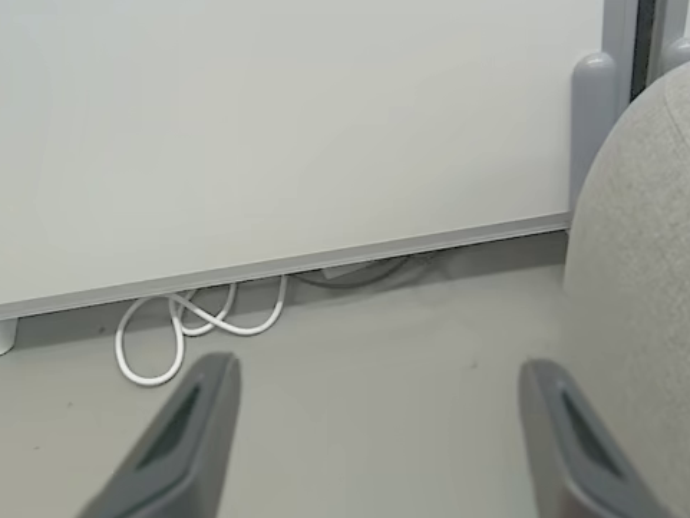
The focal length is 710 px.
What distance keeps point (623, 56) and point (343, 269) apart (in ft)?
1.23

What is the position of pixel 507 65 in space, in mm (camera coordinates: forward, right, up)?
(631, 142, 169)

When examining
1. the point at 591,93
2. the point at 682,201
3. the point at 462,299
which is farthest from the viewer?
the point at 462,299

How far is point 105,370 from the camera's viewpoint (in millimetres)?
771

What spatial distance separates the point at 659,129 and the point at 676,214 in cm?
6.6

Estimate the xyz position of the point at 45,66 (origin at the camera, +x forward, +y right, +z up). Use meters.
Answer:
(0.624, -0.253, 0.160)

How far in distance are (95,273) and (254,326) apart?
0.17 meters

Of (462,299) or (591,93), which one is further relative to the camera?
(462,299)

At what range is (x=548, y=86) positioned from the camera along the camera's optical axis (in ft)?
2.11

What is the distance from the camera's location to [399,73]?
0.63m

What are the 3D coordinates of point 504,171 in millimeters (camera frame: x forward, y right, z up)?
(693, 155, 85)

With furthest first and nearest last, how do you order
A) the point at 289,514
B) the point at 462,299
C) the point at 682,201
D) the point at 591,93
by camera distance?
the point at 462,299, the point at 591,93, the point at 289,514, the point at 682,201

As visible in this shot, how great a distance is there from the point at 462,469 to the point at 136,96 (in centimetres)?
43.1

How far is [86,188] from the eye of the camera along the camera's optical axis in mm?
692

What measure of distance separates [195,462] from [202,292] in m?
0.78

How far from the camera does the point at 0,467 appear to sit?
0.68 metres

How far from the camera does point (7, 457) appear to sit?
2.268 ft

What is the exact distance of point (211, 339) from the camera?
777 millimetres

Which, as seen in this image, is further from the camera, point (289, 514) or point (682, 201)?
point (289, 514)

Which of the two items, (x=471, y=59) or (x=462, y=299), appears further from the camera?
(x=462, y=299)

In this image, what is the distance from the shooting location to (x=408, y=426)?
0.63m

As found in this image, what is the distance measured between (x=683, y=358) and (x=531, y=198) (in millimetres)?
474

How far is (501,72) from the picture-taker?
63.4 cm
